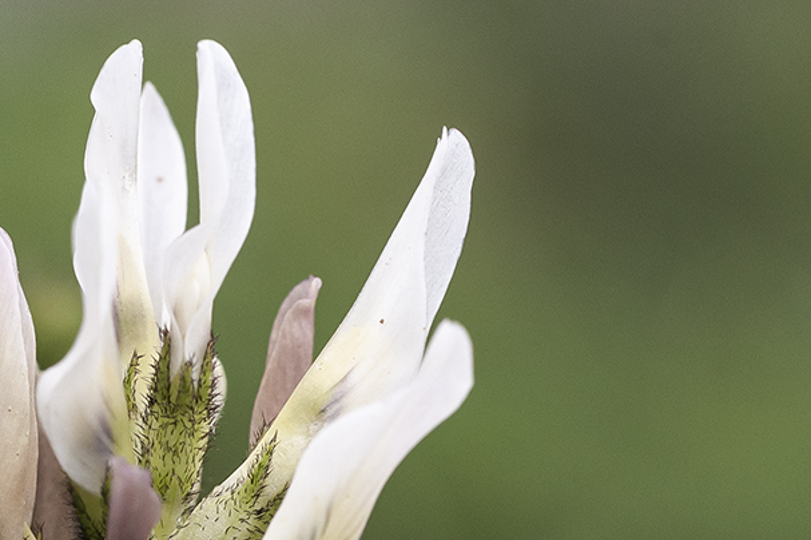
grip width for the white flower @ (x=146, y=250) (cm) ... 0.5
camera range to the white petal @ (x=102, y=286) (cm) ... 6.4
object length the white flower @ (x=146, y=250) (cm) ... 1.4
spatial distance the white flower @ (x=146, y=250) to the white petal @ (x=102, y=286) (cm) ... 0.6
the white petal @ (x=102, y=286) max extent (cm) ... 1.4
